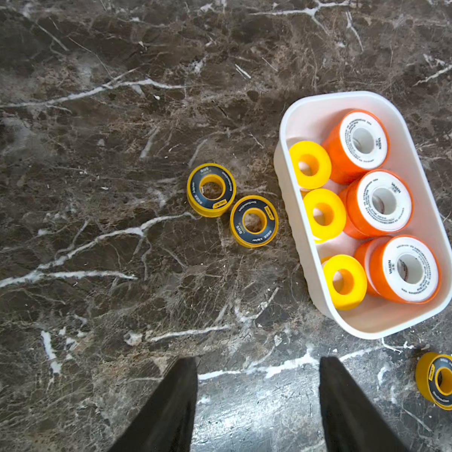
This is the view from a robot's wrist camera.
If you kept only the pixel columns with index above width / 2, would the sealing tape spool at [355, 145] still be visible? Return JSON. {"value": "yes"}
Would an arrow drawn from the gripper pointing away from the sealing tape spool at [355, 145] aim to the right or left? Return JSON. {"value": "left"}
